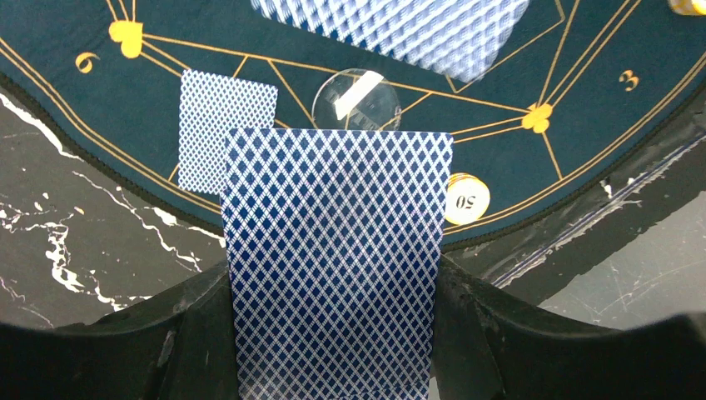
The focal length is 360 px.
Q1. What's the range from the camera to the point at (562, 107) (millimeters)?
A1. 276

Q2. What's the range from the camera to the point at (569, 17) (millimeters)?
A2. 249

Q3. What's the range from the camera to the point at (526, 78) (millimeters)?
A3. 264

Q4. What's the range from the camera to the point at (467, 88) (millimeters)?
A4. 263

